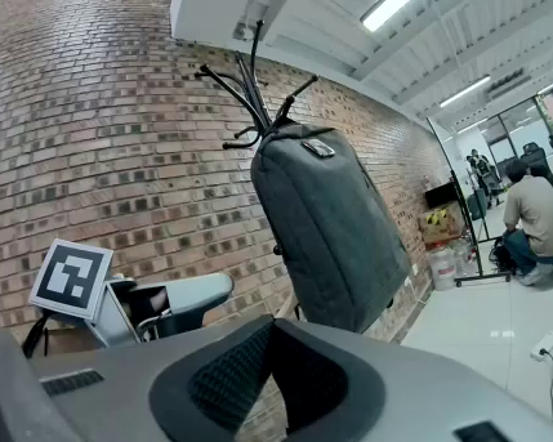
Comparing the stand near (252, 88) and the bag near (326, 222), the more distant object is the stand.
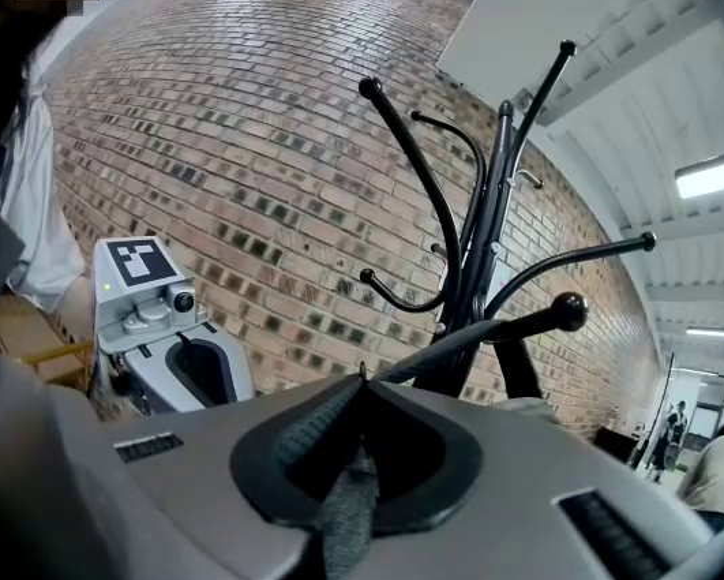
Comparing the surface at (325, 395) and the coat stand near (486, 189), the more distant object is the coat stand near (486, 189).
